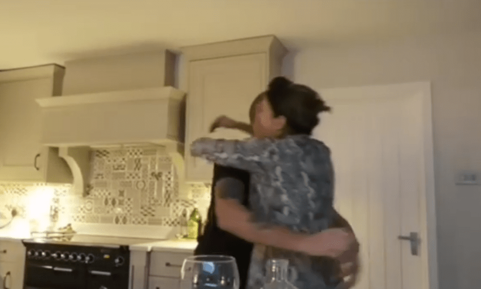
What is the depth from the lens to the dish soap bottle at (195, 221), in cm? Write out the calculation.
Opposite edges: (195, 208), (193, 238)
Real size across the line of sight ≈ 22.4 cm
Apparent size = √((195 − 193)² + (238 − 208)²) = 30 px
Focal length ≈ 460 px
Distance = focal length × real size ÷ apparent size = 460 × 22.4 ÷ 30 = 343.5 cm
